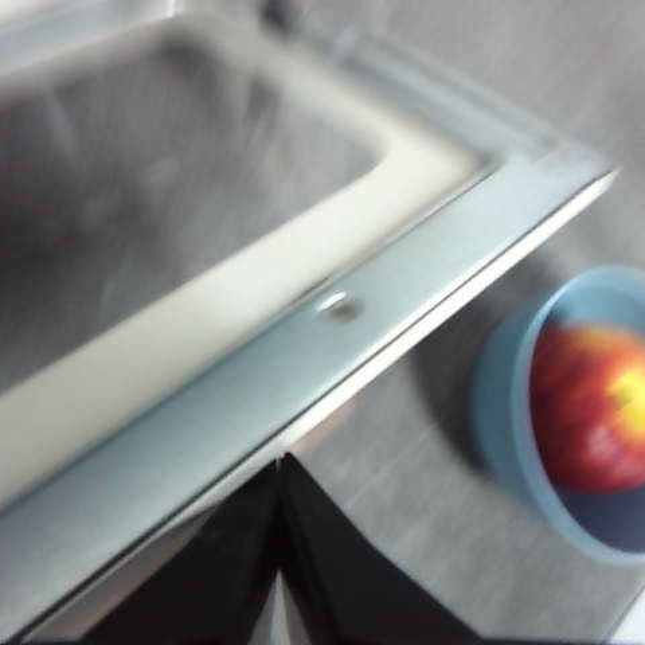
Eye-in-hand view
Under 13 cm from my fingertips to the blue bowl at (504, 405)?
no

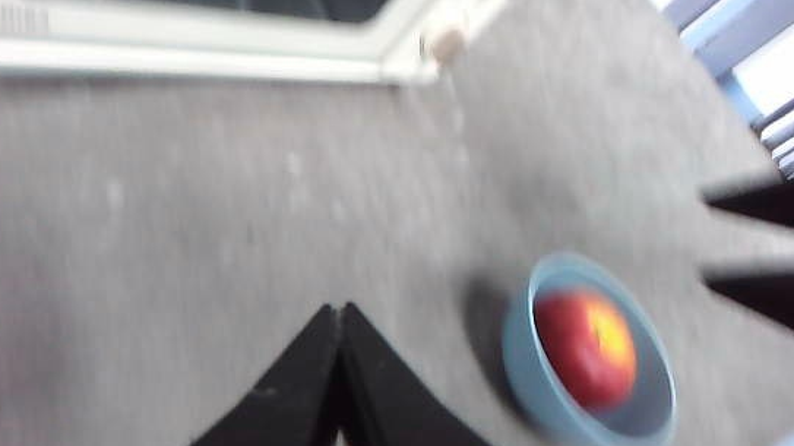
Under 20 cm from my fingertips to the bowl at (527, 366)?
no

